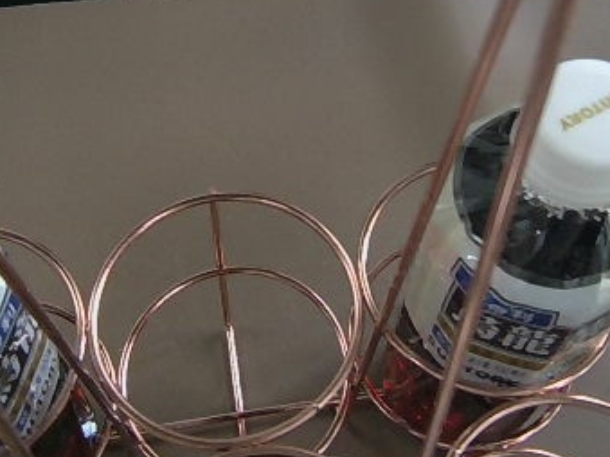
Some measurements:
**Question:** Estimate the camera's range to the point at column 99, row 420. I need it in centimeters. Number only.
**Answer:** 33.1

**Question:** How much extra depth does the point at column 92, row 27 have over the point at column 533, row 175 (centimeters)? Number only.
**Answer:** 28.9

**Question:** Camera distance of the point at column 412, row 139 (centimeters)? Number only.
**Answer:** 44.4

**Question:** How far away does the point at column 240, row 340 sit from the point where this was shot (centimeters)? Number only.
**Answer:** 38.3

**Question:** For this image, is the camera closer to the point at column 609, row 182 or not, when compared with the point at column 65, row 241? (Y/N)
**Answer:** Y

**Question:** I'm wondering how far the point at column 65, row 241 is from the point at column 533, row 175. I need it in centimeters. Number only.
**Answer:** 27.5

**Question:** Measure the point at column 412, row 139 to the point at column 92, row 27, straight line. I need it in centimeters. Number only.
**Answer:** 19.7

